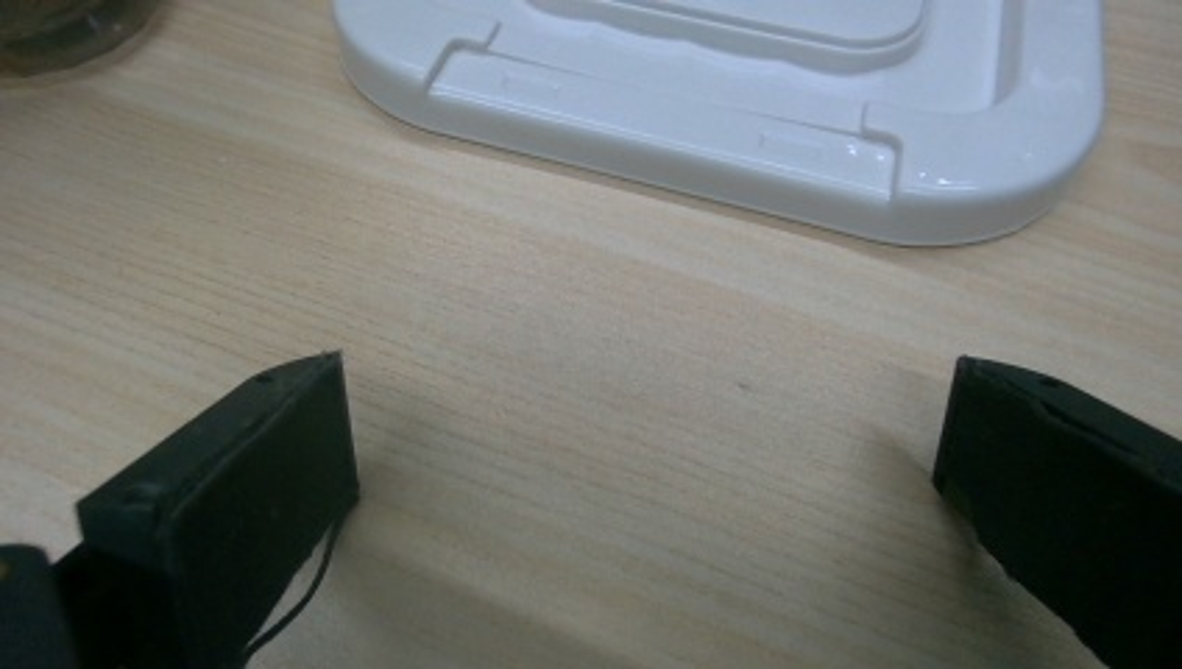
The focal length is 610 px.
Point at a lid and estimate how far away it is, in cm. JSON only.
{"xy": [726, 96], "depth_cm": 12.6}
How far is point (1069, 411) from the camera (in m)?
0.064
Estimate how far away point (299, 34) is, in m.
0.146
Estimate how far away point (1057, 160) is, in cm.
11.2
